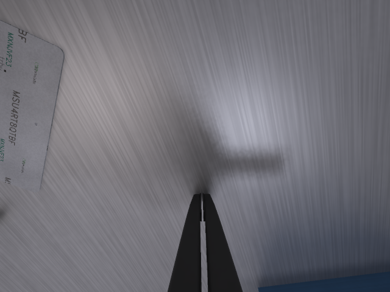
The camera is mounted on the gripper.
### I want to know how far the spot at pixel x=336, y=62 is from the camera. Round it. Tell me briefly.
0.09 m from the camera.

### What's the spatial distance between the spot at pixel x=336, y=62 and the spot at pixel x=261, y=238? Round it. Tell me briefly.
It comes to 0.11 m.

### Please identify which of the spot at pixel x=261, y=238 and the spot at pixel x=206, y=135 is nearest the camera. Tell me briefly.
Pretty sure it's the spot at pixel x=206, y=135.

